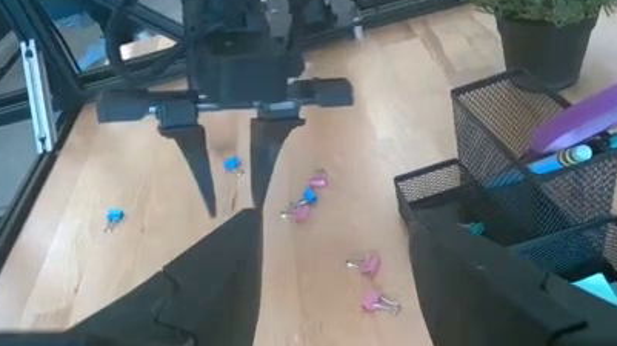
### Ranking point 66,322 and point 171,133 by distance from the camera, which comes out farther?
point 66,322

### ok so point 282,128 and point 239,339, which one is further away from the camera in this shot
point 282,128

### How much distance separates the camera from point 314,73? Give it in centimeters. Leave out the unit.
62

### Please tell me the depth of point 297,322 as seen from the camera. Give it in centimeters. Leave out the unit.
35

